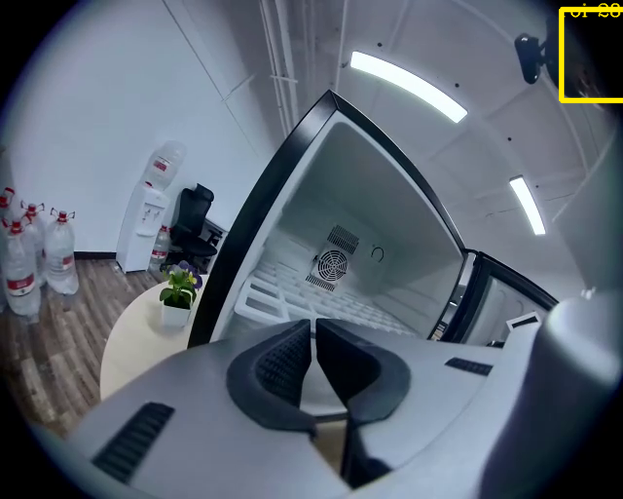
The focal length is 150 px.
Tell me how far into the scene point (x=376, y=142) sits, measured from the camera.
13.7 cm
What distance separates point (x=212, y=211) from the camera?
207.8 cm
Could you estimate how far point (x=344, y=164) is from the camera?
19.5 cm
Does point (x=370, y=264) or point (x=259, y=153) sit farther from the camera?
Point (x=259, y=153)
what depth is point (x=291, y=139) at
11.4 cm
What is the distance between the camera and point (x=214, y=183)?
187.0 cm
